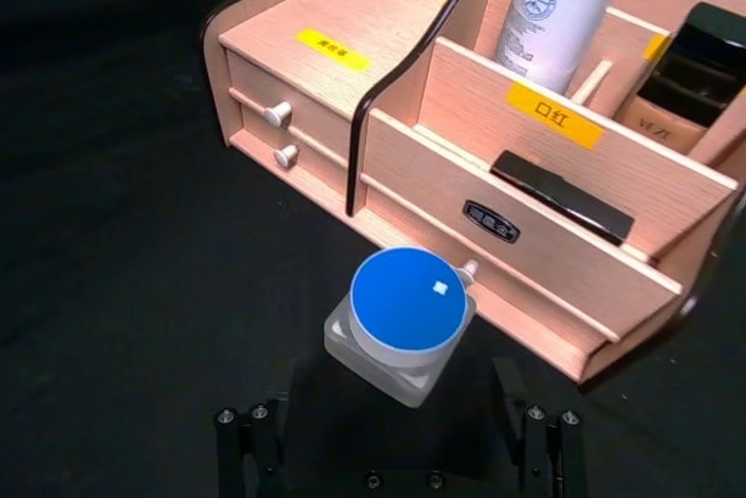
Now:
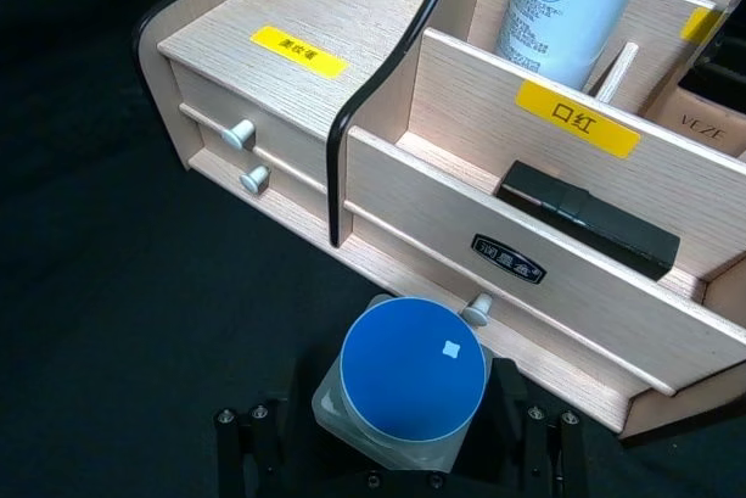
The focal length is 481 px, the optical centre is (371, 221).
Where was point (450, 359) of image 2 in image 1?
[439, 296]
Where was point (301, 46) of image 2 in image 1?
[335, 46]
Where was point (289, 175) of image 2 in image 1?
[316, 152]
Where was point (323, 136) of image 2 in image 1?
[349, 116]
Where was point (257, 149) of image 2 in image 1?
[291, 128]
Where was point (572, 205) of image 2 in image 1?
[548, 187]
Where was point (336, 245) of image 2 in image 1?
[351, 214]
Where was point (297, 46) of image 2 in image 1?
[332, 46]
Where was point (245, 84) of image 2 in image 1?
[288, 72]
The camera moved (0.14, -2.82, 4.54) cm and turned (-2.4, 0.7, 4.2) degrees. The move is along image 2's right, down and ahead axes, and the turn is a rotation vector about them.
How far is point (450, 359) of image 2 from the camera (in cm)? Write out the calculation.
Match in image 1: (439, 296)
Lens distortion: small
Corrected for the turn = (439, 296) rotated by (2.4, -0.7, -4.2) degrees = (437, 270)
Disparity in y = 270 - 359 = -89 px
Pixels from centre = 270 - 221 = 49 px
Depth = (focal length * move down - pixels from centre * move ahead) / disparity = (481 * (-2.82) - 49 * 4.54) / (-89) = (-1356.42 - 222.46) / (-89) = -1578.88 / (-89) = 17.7 cm
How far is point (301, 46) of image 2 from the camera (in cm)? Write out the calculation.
Match in image 1: (335, 46)
Lens distortion: small
Corrected for the turn = (335, 46) rotated by (2.4, -0.7, -4.2) degrees = (315, 26)
Disparity in y = 26 - 46 = -20 px
Pixels from centre = 26 - 221 = -195 px
Depth = (focal length * move down - pixels from centre * move ahead) / disparity = (481 * (-2.82) - (-195) * 4.54) / (-20) = (-1356.42 - (-885.3)) / (-20) = -471.12 / (-20) = 23.6 cm
